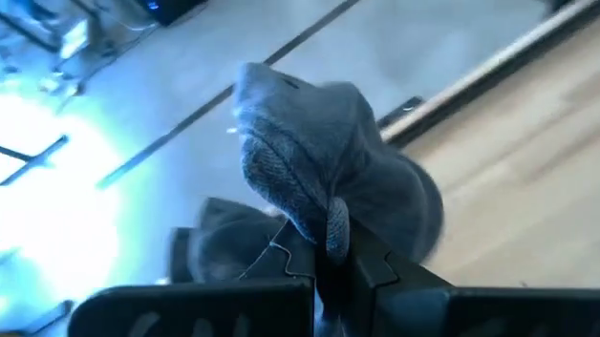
Question: Say how much deeper the surface at column 150, row 147 sits than the surface at column 378, row 58.
Answer: Roughly 1.6 feet.

Question: Estimate the camera's range to the dark grey knitted hat near column 319, row 151.
Answer: Roughly 0.3 feet.

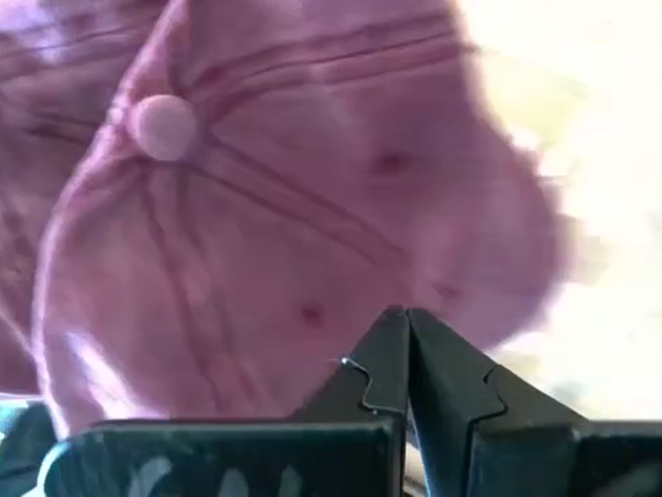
Question: Estimate the camera's range to the surface at column 635, row 442.
Answer: Roughly 0.1 feet.

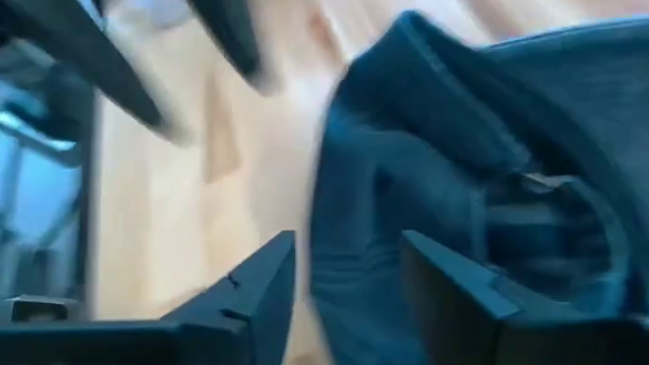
Question: Estimate the camera's range to the hat near column 490, row 172.
Answer: Roughly 0.5 feet.

